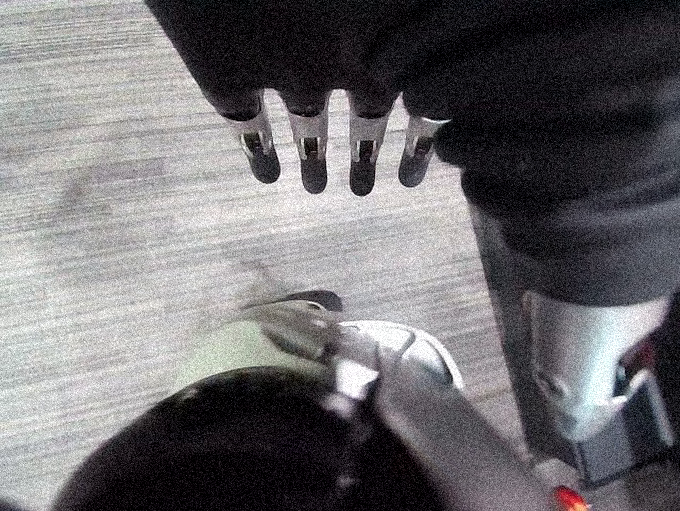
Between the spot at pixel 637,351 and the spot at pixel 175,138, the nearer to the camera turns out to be the spot at pixel 637,351.
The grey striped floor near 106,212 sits 526 mm from the camera.
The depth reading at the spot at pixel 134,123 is 545 mm.
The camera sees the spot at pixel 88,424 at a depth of 495 mm.
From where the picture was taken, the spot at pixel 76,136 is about 526 mm away.
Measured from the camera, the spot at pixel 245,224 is 571 mm away.
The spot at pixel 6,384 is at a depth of 477 mm.
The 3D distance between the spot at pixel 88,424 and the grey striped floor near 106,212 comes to 332 mm.
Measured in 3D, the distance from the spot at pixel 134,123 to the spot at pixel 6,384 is 450 mm.
